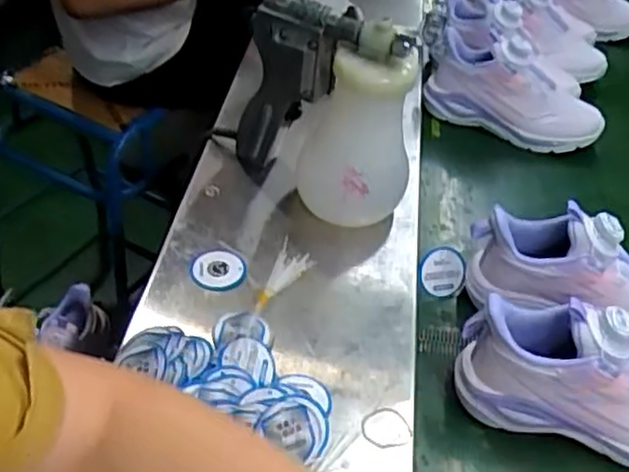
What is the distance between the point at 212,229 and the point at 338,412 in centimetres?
21.6

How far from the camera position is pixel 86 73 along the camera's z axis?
3.730 ft

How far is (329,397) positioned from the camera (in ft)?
1.74

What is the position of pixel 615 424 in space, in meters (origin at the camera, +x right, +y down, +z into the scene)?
(0.229, 0.143, 0.534)

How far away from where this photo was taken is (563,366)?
51.8 centimetres

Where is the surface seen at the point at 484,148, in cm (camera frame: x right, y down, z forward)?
(20.6, -10.6, 84.9)

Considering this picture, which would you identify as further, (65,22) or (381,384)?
(65,22)

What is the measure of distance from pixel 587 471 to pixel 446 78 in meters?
0.47

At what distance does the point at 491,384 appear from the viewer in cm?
54.7

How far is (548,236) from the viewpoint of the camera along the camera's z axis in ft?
2.04

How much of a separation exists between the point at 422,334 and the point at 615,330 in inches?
6.55

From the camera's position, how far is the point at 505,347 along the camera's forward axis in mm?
529

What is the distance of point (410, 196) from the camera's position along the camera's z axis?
70.7 centimetres

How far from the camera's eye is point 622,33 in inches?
40.76

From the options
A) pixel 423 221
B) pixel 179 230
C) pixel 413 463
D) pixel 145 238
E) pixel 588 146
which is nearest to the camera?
pixel 413 463

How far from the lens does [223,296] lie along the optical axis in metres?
0.59

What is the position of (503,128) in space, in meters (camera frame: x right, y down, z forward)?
(0.228, -0.130, 0.847)

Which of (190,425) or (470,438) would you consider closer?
(190,425)

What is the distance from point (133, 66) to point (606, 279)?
0.77m

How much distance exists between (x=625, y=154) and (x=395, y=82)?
0.43 meters

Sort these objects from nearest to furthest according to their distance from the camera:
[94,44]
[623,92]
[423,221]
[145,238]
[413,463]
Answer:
1. [413,463]
2. [423,221]
3. [623,92]
4. [94,44]
5. [145,238]

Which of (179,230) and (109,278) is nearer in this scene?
(179,230)

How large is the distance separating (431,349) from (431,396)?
4.6 cm
